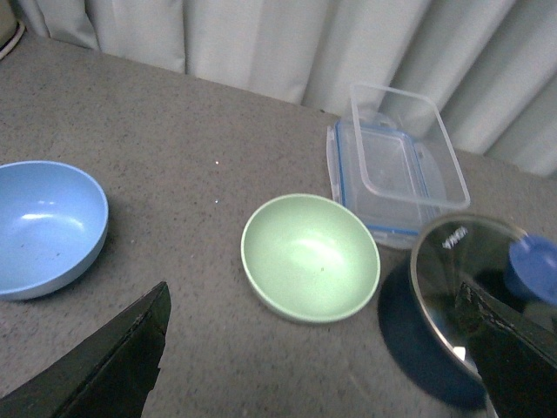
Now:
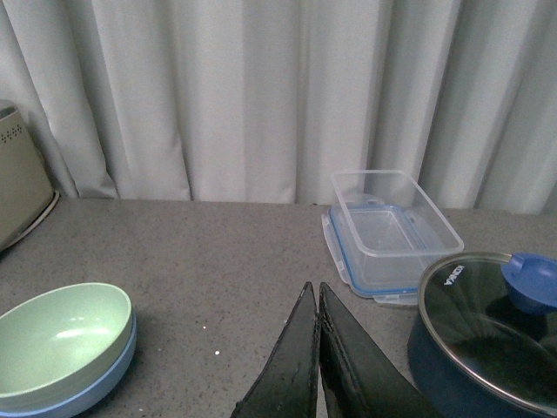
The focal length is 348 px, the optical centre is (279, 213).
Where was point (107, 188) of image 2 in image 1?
[86, 35]
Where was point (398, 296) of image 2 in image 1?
[385, 235]
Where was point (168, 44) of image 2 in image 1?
out of view
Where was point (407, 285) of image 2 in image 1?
[398, 225]
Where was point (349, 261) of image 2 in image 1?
[345, 187]
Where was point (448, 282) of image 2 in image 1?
[447, 244]
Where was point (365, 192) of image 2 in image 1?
[379, 110]
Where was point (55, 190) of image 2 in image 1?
[19, 20]
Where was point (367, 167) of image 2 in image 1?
[391, 84]
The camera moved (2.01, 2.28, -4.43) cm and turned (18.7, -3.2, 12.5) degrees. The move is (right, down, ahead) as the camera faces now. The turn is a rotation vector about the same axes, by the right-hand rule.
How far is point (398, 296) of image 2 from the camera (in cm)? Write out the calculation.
Match in image 1: (385, 235)
Lens distortion: small
Corrected for the turn = (385, 235) rotated by (-18.7, 3.2, -12.5) degrees = (430, 328)
Disparity in x = 430 - 398 = 32 px
Pixels from centre = 430 - 279 = 151 px
Depth = (focal length · move right - pixels from centre · move ahead) / disparity = (348 · 2.01 - 151 · (-4.43)) / 32 = (699.48 - (-668.93)) / 32 = 1368.41 / 32 = 42.8 cm
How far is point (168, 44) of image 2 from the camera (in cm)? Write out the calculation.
Match in image 1: out of view, so can't triangulate
Depth by eye ≈ 48.9 cm
